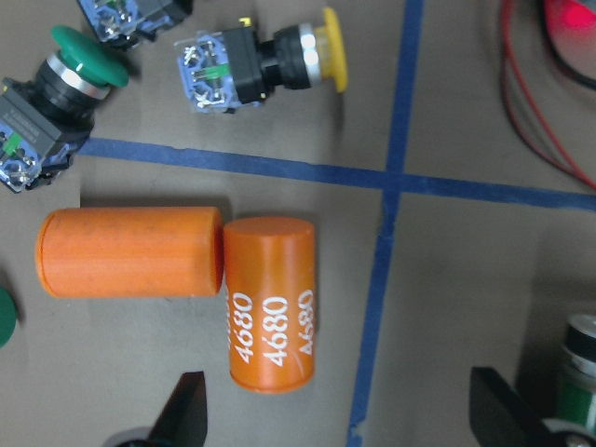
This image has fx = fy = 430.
Is the claim 'the orange cylinder at pixel (94, 251) is not on the left side of the photo' correct?
no
With the gripper at the image centre, which of its sides is less likely to bump the green button at pixel (84, 55), left or right?
right
